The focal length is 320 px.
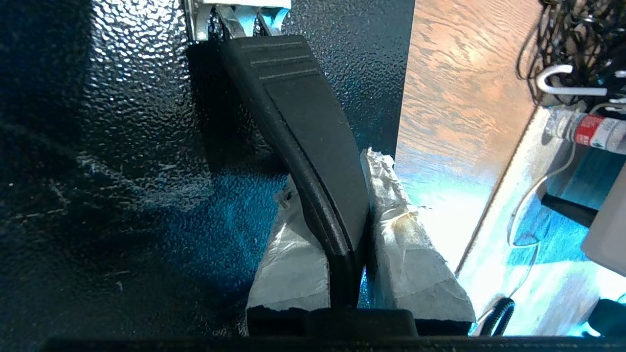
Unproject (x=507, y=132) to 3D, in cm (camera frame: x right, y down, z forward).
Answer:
(44.4, -10.2, 70.6)

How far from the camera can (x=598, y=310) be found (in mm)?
1922

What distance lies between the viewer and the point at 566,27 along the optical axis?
0.650 meters

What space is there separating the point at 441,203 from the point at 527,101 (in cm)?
30.5

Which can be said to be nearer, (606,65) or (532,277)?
(606,65)

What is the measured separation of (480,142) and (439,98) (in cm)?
18.9

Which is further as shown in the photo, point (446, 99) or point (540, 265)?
point (540, 265)

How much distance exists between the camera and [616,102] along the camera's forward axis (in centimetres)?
58.0

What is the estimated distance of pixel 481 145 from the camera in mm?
663

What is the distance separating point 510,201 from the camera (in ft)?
2.607

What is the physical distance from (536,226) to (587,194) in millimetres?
268

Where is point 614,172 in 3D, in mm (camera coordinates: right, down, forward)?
(1011, -17, 1039)

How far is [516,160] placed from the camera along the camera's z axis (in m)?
0.747

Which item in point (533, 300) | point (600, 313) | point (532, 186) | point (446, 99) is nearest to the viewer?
point (446, 99)

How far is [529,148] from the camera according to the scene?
751 millimetres

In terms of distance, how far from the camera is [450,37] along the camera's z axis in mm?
513

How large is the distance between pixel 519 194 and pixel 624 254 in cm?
22.9
